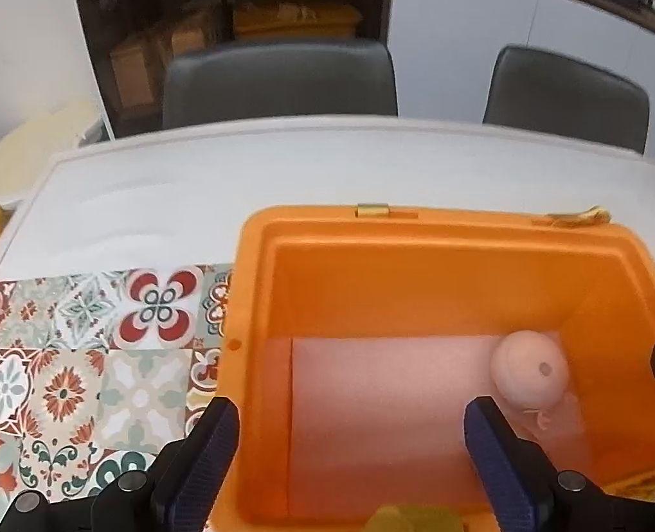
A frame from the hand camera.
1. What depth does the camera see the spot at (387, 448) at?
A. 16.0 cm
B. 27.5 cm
B. 27.5 cm
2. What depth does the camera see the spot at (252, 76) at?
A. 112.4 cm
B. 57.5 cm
B. 57.5 cm
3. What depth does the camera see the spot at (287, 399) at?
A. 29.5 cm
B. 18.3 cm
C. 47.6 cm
A. 29.5 cm
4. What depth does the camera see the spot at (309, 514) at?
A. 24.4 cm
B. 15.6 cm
A. 24.4 cm
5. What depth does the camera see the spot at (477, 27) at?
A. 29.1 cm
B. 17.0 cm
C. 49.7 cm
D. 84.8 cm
D. 84.8 cm
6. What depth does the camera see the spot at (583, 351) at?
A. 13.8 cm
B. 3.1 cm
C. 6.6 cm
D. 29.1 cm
D. 29.1 cm
